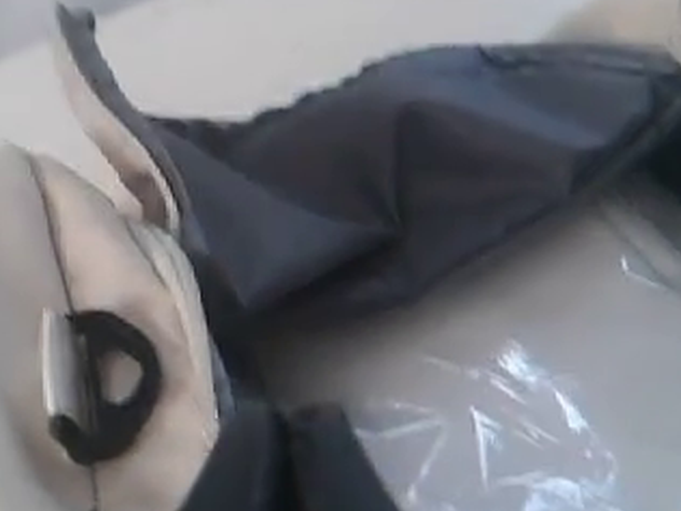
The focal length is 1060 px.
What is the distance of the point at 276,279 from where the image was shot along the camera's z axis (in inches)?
15.87

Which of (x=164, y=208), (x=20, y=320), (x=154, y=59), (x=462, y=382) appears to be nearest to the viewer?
(x=20, y=320)

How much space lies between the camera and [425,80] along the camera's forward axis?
514 millimetres

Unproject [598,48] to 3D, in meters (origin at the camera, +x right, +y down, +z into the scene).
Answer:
(0.130, -0.105, 0.545)

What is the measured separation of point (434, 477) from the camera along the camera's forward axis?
423mm

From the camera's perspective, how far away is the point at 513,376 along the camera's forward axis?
0.450 meters

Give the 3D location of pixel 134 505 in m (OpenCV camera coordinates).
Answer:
(-0.053, 0.065, 0.276)

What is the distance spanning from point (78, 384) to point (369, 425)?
174 millimetres

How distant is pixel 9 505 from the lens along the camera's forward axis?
265 millimetres

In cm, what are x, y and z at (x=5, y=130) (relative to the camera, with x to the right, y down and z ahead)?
(-22.5, -8.4, 69.7)

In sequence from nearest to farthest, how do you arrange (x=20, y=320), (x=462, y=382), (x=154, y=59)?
(x=20, y=320)
(x=462, y=382)
(x=154, y=59)

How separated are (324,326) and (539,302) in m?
0.096

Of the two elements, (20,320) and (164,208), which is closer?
(20,320)

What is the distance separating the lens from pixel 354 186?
18.90 inches

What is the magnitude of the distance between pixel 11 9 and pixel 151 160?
468mm

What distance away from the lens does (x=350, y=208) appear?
1.550ft

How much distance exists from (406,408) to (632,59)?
0.205 meters

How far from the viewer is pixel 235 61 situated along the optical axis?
0.747 meters

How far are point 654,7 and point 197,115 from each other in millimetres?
305

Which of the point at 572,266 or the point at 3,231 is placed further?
the point at 572,266

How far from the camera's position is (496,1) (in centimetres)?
78.3

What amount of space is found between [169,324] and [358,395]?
15.8 cm

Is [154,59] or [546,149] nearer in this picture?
[546,149]
